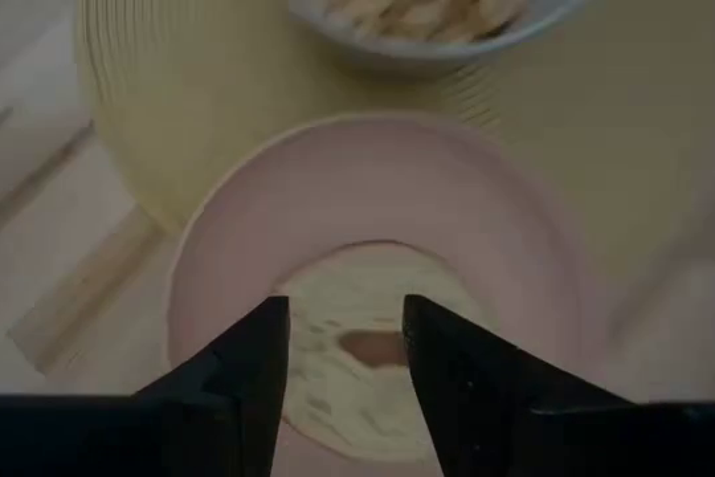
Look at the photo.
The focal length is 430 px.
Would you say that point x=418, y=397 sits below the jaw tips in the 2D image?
Yes.
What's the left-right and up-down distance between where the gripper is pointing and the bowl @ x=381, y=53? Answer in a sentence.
Move 17 millimetres right and 68 millimetres up to align with the bowl @ x=381, y=53.
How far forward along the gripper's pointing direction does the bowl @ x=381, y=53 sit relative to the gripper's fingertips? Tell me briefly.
Looks like 87 millimetres.
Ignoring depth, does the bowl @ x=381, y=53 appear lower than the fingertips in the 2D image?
No.
